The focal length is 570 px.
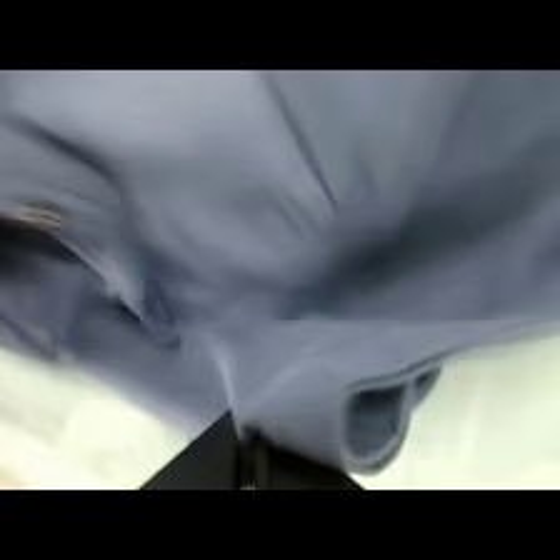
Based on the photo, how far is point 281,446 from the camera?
0.515ft

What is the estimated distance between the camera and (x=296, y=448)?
0.156m

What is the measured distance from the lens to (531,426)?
10.40 inches

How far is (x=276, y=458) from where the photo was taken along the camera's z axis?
5.87 inches

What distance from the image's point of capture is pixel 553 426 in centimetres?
25.8
